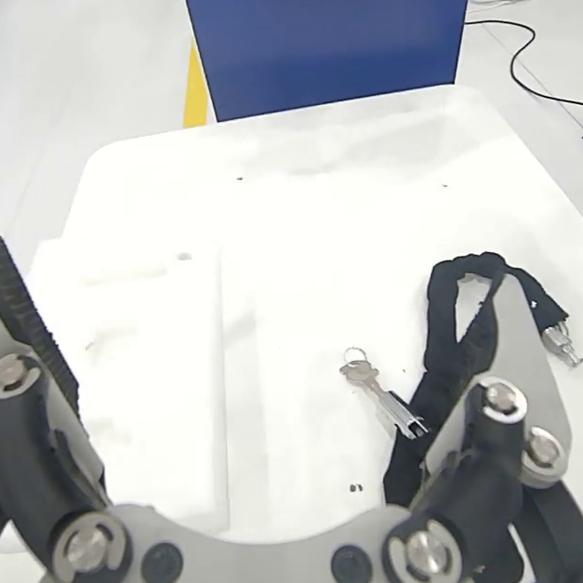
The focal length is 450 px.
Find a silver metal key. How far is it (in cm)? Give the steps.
Pixel: (358, 369)
Edge pixels: (348, 360), (418, 436)
Span in pixels = sqrt((418 - 348)**2 + (436 - 360)**2) = 103 px
True span ~ 8.3 cm
Depth = focal length * true span / span in pixels = 450 * 8.3 / 103 = 36.3 cm
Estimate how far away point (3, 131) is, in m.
2.019
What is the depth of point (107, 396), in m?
0.372
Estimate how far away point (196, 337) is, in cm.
38.9
